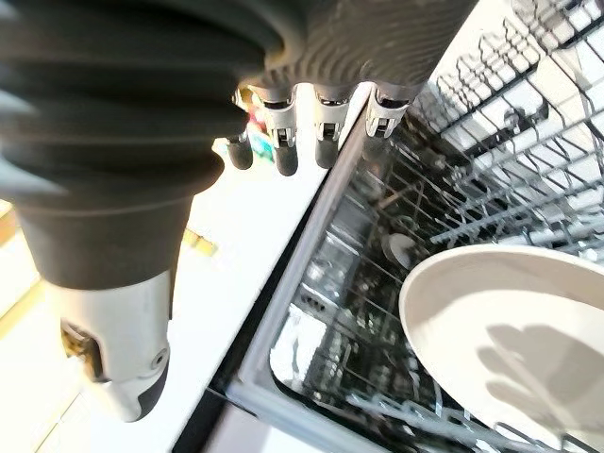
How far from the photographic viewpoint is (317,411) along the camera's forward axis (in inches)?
10.63

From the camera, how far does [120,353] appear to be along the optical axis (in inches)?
2.71

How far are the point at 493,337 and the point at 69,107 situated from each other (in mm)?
311

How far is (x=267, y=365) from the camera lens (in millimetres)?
238

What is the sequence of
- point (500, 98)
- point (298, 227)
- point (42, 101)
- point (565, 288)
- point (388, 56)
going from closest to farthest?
point (42, 101), point (388, 56), point (565, 288), point (298, 227), point (500, 98)

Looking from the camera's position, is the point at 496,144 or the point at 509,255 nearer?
the point at 509,255

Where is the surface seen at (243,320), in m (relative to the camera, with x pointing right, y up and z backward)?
(-0.037, -0.065, -0.244)

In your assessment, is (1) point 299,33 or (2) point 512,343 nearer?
(1) point 299,33

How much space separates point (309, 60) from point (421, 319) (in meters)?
0.26

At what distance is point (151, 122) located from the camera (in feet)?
0.15

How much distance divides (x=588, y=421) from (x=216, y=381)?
0.897 ft

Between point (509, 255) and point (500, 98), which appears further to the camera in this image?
point (500, 98)

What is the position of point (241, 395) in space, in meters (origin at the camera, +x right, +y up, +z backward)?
(-0.034, -0.115, -0.221)

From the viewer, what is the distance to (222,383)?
22.3 cm

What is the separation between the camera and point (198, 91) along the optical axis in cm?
5.2

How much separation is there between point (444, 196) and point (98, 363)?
0.51 meters

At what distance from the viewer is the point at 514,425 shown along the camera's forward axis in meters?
0.25

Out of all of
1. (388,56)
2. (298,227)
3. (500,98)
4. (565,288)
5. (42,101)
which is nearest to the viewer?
(42,101)

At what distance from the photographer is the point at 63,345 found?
65mm

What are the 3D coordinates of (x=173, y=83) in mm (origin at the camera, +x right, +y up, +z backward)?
(-18, 25, -48)

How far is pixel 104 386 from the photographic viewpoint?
0.07 metres

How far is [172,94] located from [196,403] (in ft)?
0.79

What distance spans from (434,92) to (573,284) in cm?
38.7
